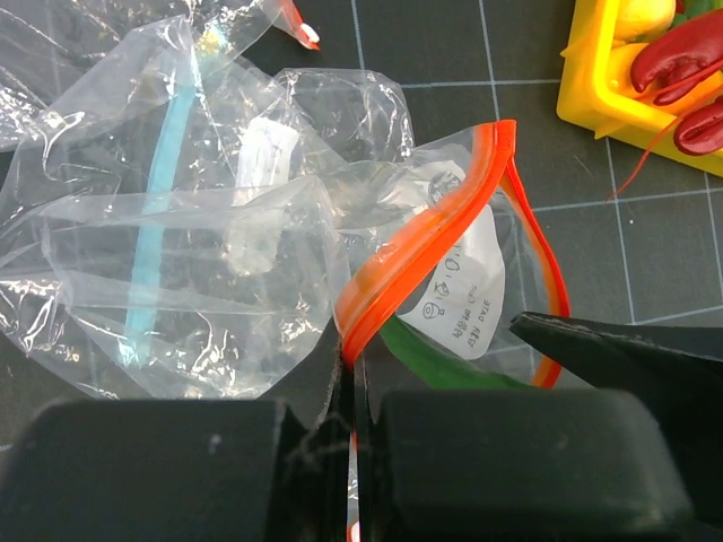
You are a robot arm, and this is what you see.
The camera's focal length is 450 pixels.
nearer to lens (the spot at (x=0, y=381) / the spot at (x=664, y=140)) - the spot at (x=0, y=381)
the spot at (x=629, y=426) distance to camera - 3.3 centimeters
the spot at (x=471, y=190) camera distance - 12.5 centimeters
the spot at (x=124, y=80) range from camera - 26.9 centimeters
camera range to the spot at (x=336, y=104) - 31.0 centimeters
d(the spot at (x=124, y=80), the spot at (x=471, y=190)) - 24.6 centimeters
